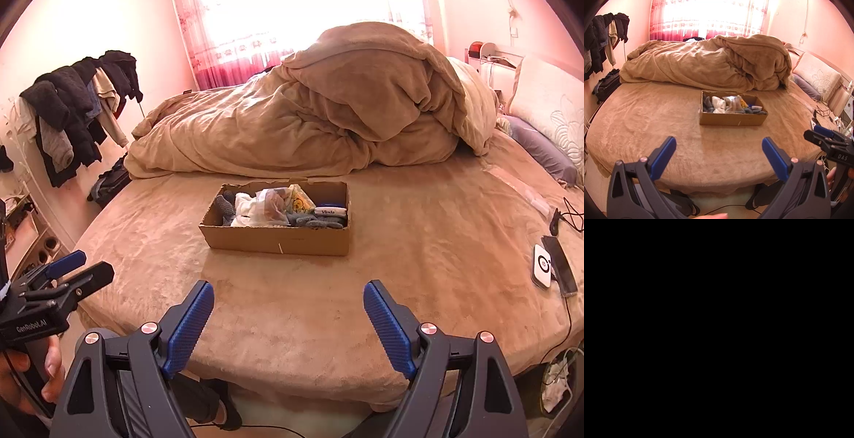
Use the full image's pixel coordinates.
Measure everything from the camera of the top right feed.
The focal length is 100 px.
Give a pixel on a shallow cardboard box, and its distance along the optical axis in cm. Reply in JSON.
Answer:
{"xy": [732, 119], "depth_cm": 35.1}

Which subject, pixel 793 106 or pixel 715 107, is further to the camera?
pixel 793 106

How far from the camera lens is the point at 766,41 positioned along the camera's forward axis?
14.29 inches

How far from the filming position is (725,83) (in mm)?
554

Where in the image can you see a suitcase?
[606, 87]

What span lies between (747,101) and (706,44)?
19.93 inches

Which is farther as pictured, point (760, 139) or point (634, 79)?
point (634, 79)

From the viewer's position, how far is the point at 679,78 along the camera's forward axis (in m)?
0.520

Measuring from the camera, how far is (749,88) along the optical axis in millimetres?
597

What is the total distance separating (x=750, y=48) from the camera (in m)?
0.421

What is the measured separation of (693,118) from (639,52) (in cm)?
68.1

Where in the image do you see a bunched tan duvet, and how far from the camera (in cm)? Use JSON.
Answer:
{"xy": [705, 64], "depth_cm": 49.4}

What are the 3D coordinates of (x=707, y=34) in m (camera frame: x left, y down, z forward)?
(0.274, -1.933, 2.161)

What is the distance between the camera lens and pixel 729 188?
27.9 centimetres

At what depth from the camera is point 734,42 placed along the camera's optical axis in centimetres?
46.6

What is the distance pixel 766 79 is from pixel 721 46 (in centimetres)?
35.9

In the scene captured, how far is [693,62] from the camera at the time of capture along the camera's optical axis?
50.0 cm

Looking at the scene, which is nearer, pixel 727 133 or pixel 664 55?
pixel 727 133

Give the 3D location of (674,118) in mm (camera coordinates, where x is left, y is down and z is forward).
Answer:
(163, 37, 363)

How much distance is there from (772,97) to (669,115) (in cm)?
59.9
